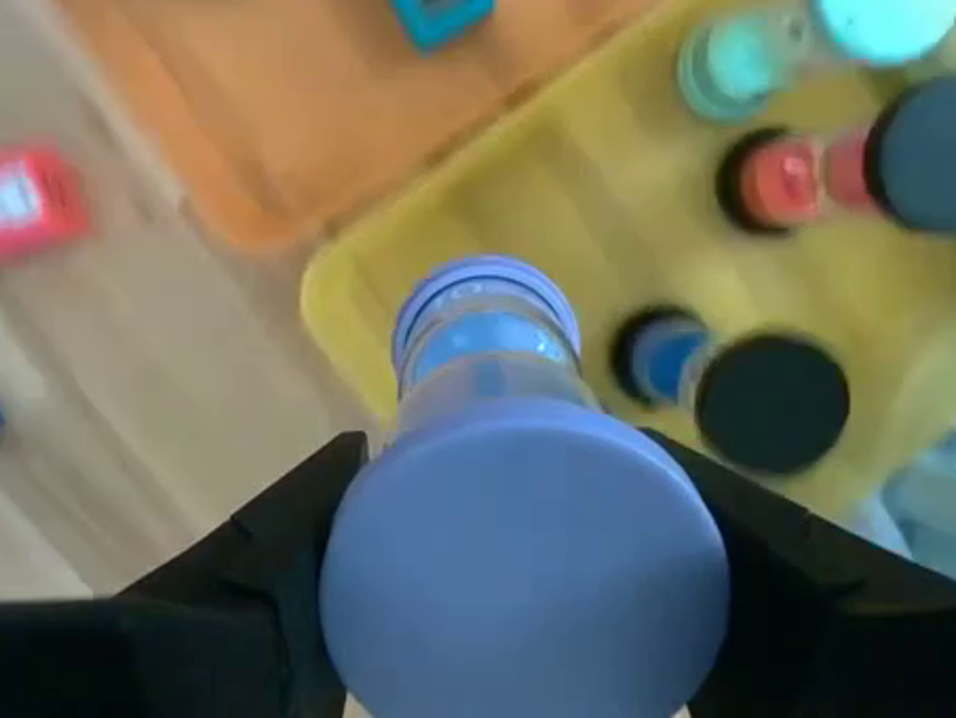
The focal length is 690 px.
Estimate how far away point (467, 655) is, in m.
0.071
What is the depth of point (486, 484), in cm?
6.8
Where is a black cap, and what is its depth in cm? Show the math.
Location: (948, 136)
Edges: (945, 77), (945, 231)
Apparent size = 231 - 77 = 154 px
Real size ≈ 4.4 cm
Depth = focal length · real size / apparent size = 690 · 4.4 / 154 = 19.7 cm
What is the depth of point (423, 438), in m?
0.069
